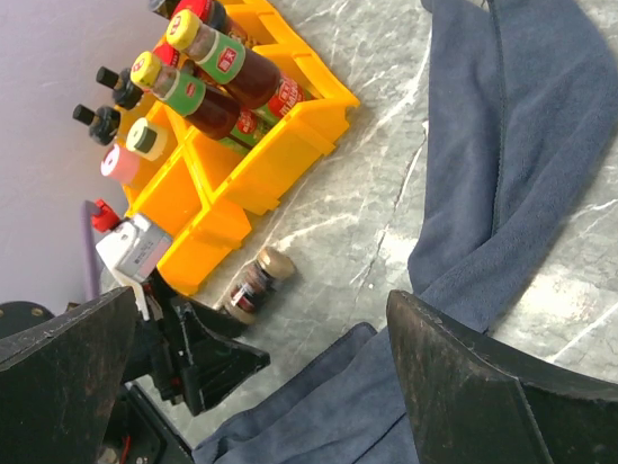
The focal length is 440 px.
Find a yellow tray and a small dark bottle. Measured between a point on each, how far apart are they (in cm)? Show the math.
Yellow tray: pixel (199, 193), depth ≈ 49.1 cm
Small dark bottle: pixel (101, 123), depth ≈ 65.6 cm
Gap in the image plane ≈ 21.3 cm
Depth gap = 65.6 - 49.1 = 16.5 cm
Straight-line distance = sqrt(gap in the image plane^2 + depth gap^2) = sqrt(21.3^2 + 16.5^2) = 26.9 cm
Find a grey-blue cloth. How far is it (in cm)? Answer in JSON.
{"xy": [527, 95], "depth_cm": 34.2}
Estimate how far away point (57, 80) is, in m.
0.70
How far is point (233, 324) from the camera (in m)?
0.47
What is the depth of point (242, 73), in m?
0.42
